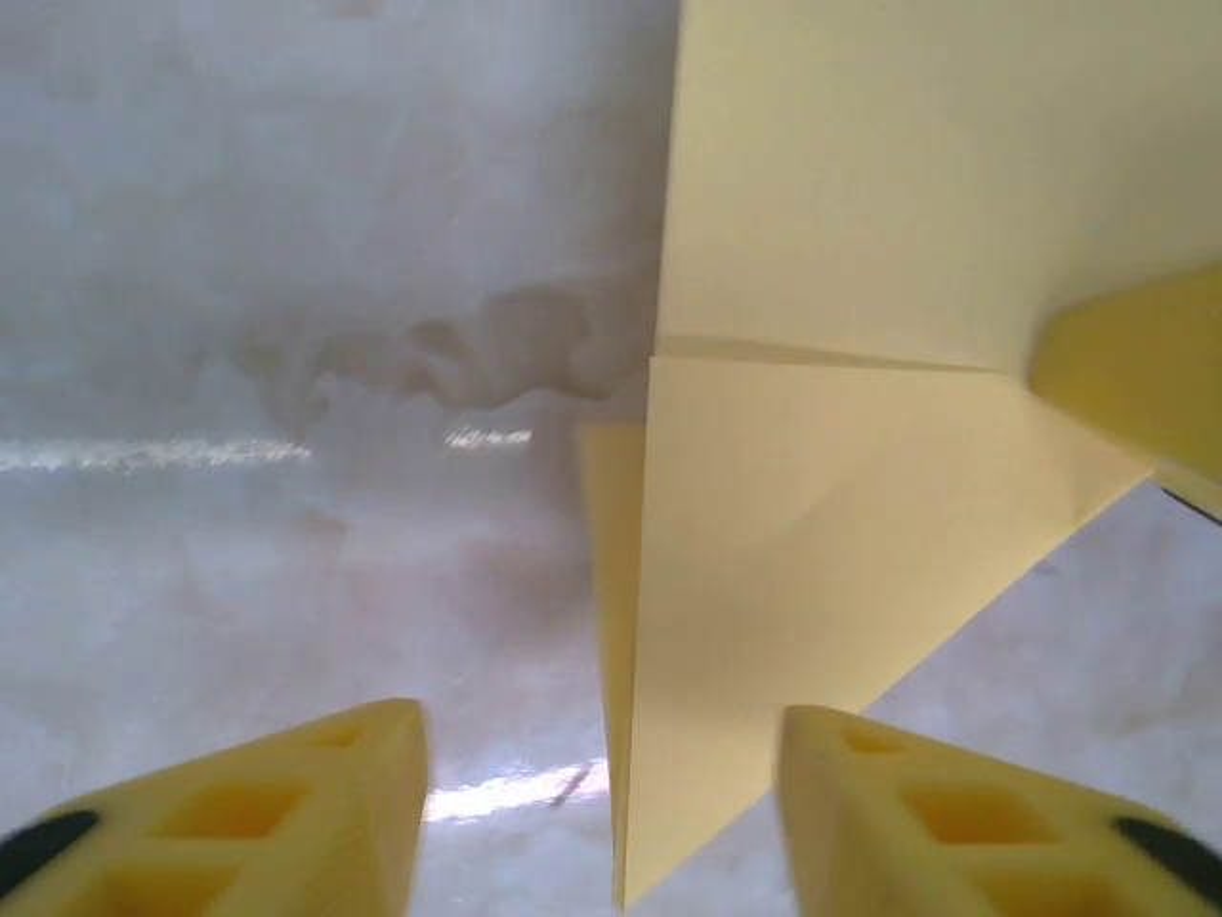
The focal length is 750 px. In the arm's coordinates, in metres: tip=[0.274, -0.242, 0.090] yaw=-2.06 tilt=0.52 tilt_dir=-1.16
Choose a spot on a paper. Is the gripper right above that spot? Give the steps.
Paper: at (816, 247)
Spot straight below the gripper: (484, 598)
Error right in the picture ≈ 0.037 m
Error up in the picture ≈ 0.066 m
Picture right, in the arm's axes = (cos(yaw), sin(yaw)) = (cos(-2.06), sin(-2.06)) = (-0.470, -0.883)
Picture up, in the arm's axes = (-sin(yaw), cos(yaw)) = (0.883, -0.470)
Move = error right · picture right + error up · picture up = 0.037 · (-0.470, -0.883) + 0.066 · (0.883, -0.470) = (0.041, -0.064) m
Target = tip + move = (0.274, -0.242) + (0.041, -0.064) = (0.315, -0.306) m
Distance to move = √(0.041² + (-0.064)²) = 0.076 m
Lined up (within 0.02 m)? 0.076 ≥ 0.02, so no
